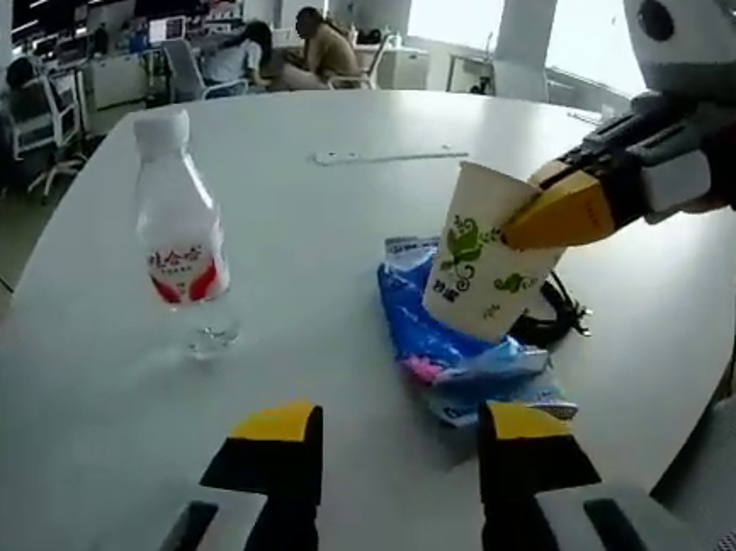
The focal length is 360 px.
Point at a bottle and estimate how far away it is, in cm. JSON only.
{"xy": [181, 237], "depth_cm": 16.9}
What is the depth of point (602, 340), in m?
0.30
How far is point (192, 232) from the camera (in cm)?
17.4
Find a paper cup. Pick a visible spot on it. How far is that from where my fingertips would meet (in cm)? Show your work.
Where the fingertips would meet: at (394, 388), depth ≈ 12.4 cm
Paper cup: at (483, 283), depth ≈ 16.6 cm
Ahead = object depth - fingertip depth = 16.6 - 12.4 = 4.2 cm
Right of the fingertips ≈ 4.1 cm
Down from the fingertips ≈ -3.5 cm
Total distance = √(ahead² + right² + down²) = √(4.2² + 4.1² + (-3.5)²) = 6.8 cm
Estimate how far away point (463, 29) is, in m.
3.38
